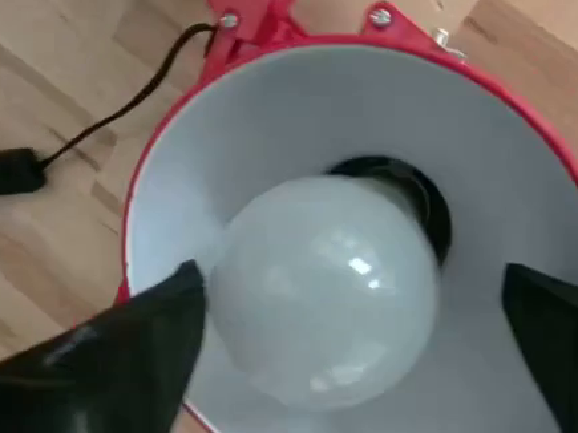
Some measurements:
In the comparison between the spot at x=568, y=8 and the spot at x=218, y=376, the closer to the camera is the spot at x=218, y=376.
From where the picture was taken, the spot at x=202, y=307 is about 0.10 m away.
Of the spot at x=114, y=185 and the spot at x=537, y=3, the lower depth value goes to the spot at x=537, y=3.
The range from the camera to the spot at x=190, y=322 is 0.10 m.
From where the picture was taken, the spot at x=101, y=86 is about 0.26 m away.
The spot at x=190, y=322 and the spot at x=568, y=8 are 0.22 m apart.
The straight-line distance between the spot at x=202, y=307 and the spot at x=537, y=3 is 0.21 m.
